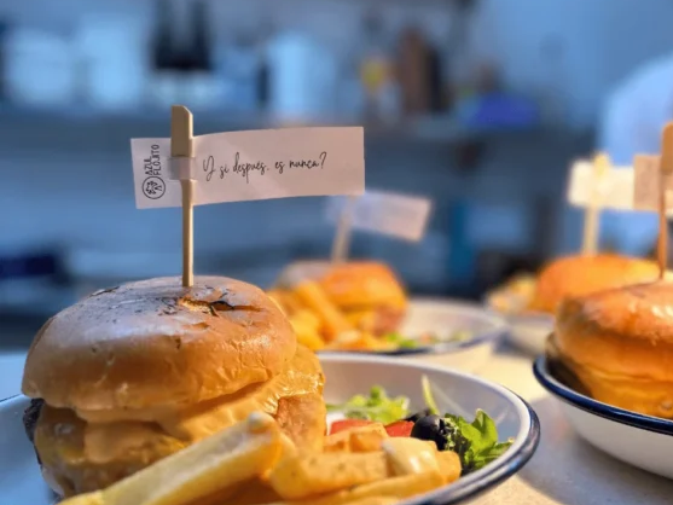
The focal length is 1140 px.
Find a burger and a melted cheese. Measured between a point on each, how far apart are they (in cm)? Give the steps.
Burger: at (162, 376), depth: about 41.8 cm
Melted cheese: at (198, 417), depth: about 42.8 cm
Difference in the image plane: about 1.9 cm
Depth difference = 42.8 - 41.8 = 1.0 cm
Total distance = sqrt(difference in the image plane^2 + depth difference^2) = sqrt(1.9^2 + 1.0^2) = 2.1 cm
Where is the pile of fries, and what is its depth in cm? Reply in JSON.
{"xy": [259, 482], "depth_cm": 40.9}
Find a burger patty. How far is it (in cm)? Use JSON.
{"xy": [98, 475], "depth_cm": 41.4}
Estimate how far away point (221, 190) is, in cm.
49.9
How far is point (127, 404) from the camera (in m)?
0.415
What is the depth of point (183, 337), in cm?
42.8
